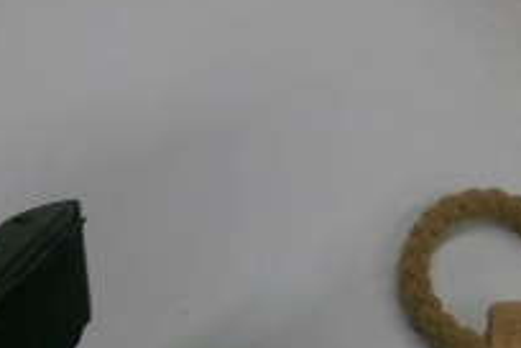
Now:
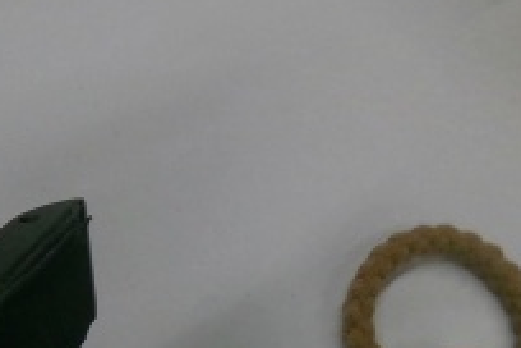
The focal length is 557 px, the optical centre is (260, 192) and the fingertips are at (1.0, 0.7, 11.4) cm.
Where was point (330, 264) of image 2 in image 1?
[381, 229]
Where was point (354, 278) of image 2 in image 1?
[408, 236]
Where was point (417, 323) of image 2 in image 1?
[472, 277]
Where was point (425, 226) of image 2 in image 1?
[475, 189]
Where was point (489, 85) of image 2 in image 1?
out of view
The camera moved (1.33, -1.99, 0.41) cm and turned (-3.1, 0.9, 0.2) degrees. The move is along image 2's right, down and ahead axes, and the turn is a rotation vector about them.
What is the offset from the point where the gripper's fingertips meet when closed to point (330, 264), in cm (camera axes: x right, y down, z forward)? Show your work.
Match in image 1: (381, 229)
Lens distortion: small
Corrected for the turn = (381, 229) rotated by (3.1, -0.9, -0.2) degrees = (372, 198)
Disparity in y = 198 - 264 = -66 px
Pixels from centre = 198 - 192 = 6 px
Depth = (focal length * move down - pixels from centre * move ahead) / disparity = (557 * (-1.99) - 6 * 0.41) / (-66) = (-1108.43 - 2.46) / (-66) = -1110.89 / (-66) = 16.8 cm
Right of the camera = (x - centre x) * depth / focal length = (330 - 260) * 16.8 / 557 = 2.1 cm
Down from the camera = (y - centre y) * depth / focal length = (264 - 192) * 16.8 / 557 = 2.2 cm
From the fingertips = (right, down, depth) - fingertips = (2.1, 2.2, 16.8) - (1.0, 0.7, 11.4) = (1.1, 1.5, 5.4) cm
Between the fingers? no
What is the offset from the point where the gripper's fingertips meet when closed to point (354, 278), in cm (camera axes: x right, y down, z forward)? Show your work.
Match in image 1: (408, 236)
Lens distortion: small
Corrected for the turn = (408, 236) rotated by (3.1, -0.9, -0.2) degrees = (398, 205)
Disparity in y = 205 - 278 = -73 px
Pixels from centre = 205 - 192 = 13 px
Depth = (focal length * move down - pixels from centre * move ahead) / disparity = (557 * (-1.99) - 13 * 0.41) / (-73) = (-1108.43 - 5.33) / (-73) = -1113.76 / (-73) = 15.3 cm
Right of the camera = (x - centre x) * depth / focal length = (354 - 260) * 15.3 / 557 = 2.6 cm
Down from the camera = (y - centre y) * depth / focal length = (278 - 192) * 15.3 / 557 = 2.4 cm
From the fingertips = (right, down, depth) - fingertips = (2.6, 2.4, 15.3) - (1.0, 0.7, 11.4) = (1.6, 1.7, 3.9) cm
Between the fingers? no
